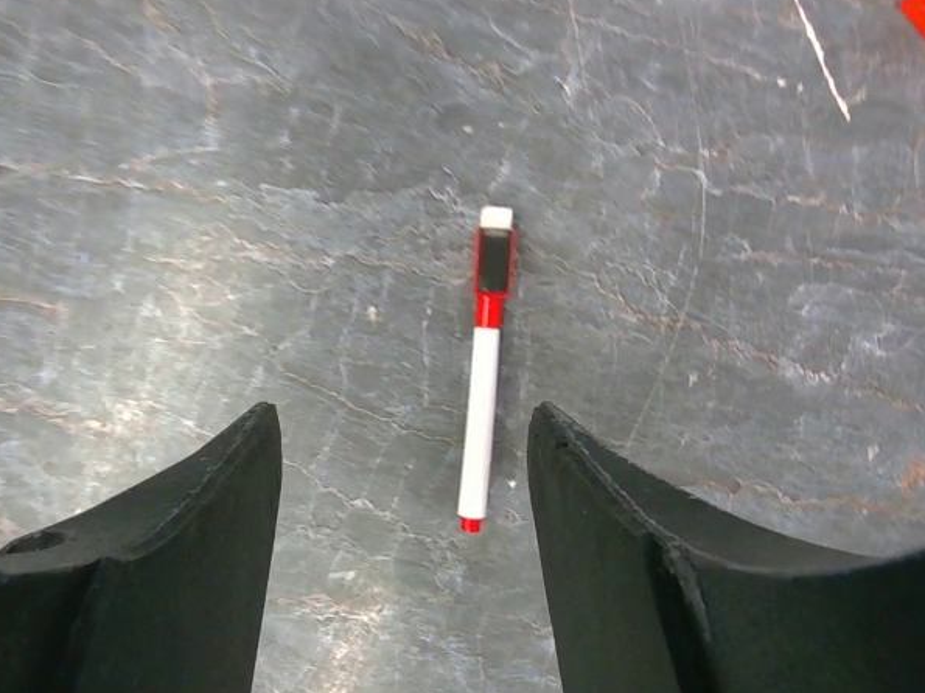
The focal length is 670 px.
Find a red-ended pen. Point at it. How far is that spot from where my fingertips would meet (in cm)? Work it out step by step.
Where the fingertips would meet: pixel (406, 415), depth: about 15.0 cm
Red-ended pen: pixel (496, 240), depth: about 22.9 cm
Forward = object depth - fingertip depth = 22.9 - 15.0 = 7.9 cm
Right of the fingertips: about 3.0 cm
Down from the fingertips: about -5.1 cm
Straight-line distance = sqrt(forward^2 + right^2 + down^2) = sqrt(7.9^2 + 3.0^2 + (-5.1)^2) = 9.9 cm
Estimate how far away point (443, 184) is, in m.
0.240
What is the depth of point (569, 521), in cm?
10.9
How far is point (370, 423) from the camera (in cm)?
24.2
